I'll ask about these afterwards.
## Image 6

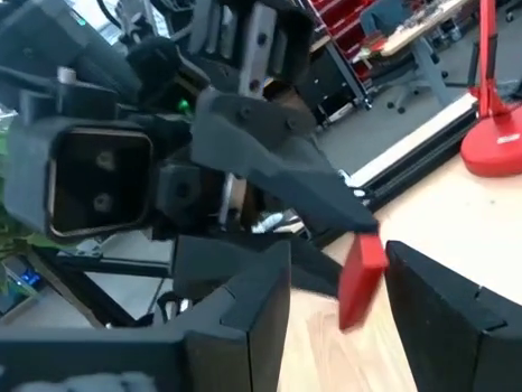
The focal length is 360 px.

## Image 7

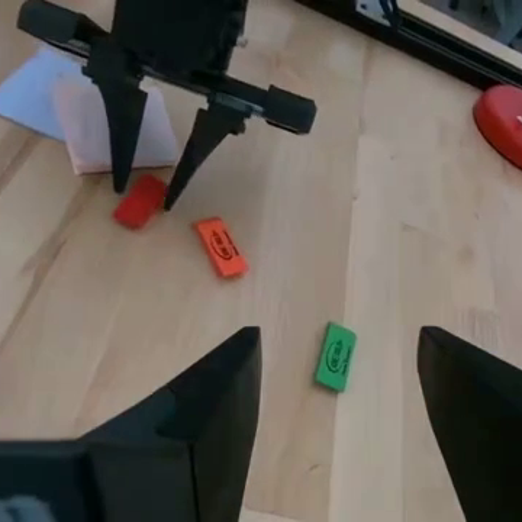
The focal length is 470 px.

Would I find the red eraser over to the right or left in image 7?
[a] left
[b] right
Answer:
[a]
